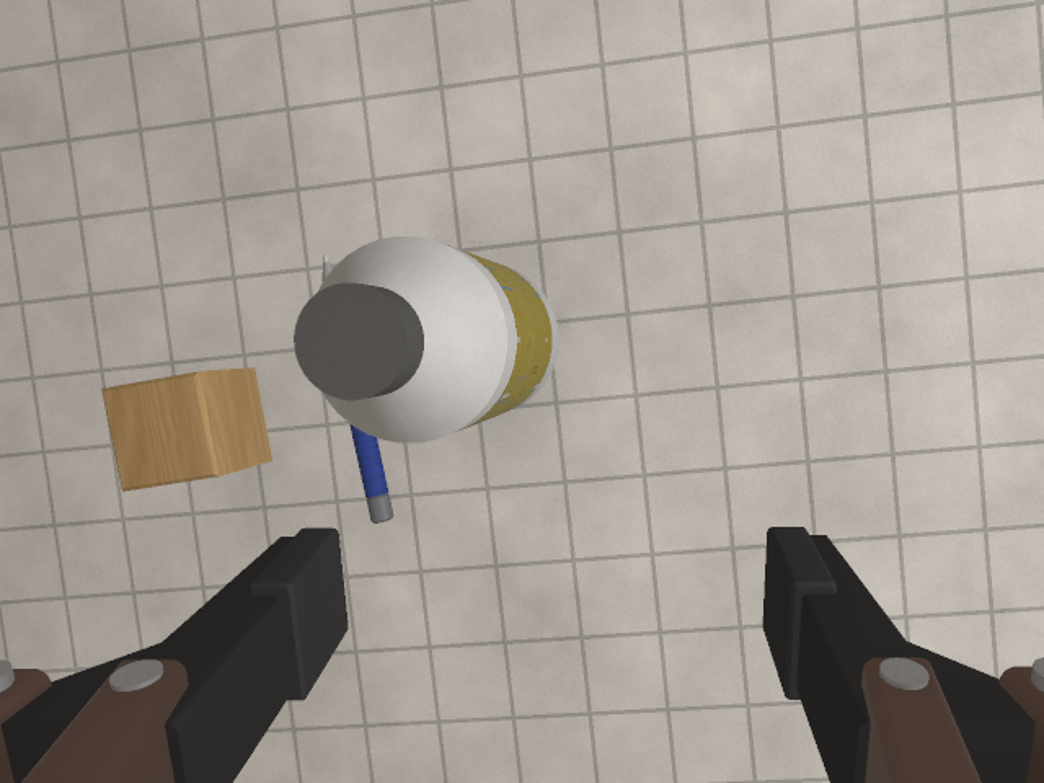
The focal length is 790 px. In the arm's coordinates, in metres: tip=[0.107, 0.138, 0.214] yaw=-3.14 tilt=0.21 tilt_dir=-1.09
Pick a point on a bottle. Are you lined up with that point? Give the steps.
Bottle: pixel (424, 340)
Going straight down, the gripper lands at: (645, 422)
Error right in the picture ≈ -0.053 m
Error up in the picture ≈ 0.035 m
Picture right, in the arm's axes = (cos(yaw), sin(yaw)) = (cos(-3.14), sin(-3.14)) = (-1.000, -0.002)
Picture up, in the arm's axes = (-sin(yaw), cos(yaw)) = (0.002, -1.000)
Move = error right * picture right + error up * picture up = -0.053 * (-1.000, -0.002) + 0.035 * (0.002, -1.000) = (0.053, -0.035) m
New position = tip + move = (0.107, 0.138) + (0.053, -0.035) = (0.160, 0.103) m
Length of the move = sqrt(0.053^2 + (-0.035)^2) = 0.064 m
Lined up (within 0.02 m)? 0.064 >= 0.02, so no
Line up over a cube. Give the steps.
Cube: pixel (186, 428)
Going straight down, the gripper lands at: (645, 422)
Error right in the picture ≈ -0.172 m
Error up in the picture ≈ 0.001 m
Picture right, in the arm's axes = (cos(yaw), sin(yaw)) = (cos(-3.14), sin(-3.14)) = (-1.000, -0.002)
Picture up, in the arm's axes = (-sin(yaw), cos(yaw)) = (0.002, -1.000)
Move = error right * picture right + error up * picture up = -0.172 * (-1.000, -0.002) + 0.001 * (0.002, -1.000) = (0.172, -0.001) m
New position = tip + move = (0.107, 0.138) + (0.172, -0.001) = (0.279, 0.137) m
Length of the move = sqrt(0.172^2 + (-0.001)^2) = 0.172 m
Lined up before the move (within 0.02 m)? 0.172 >= 0.02, so no
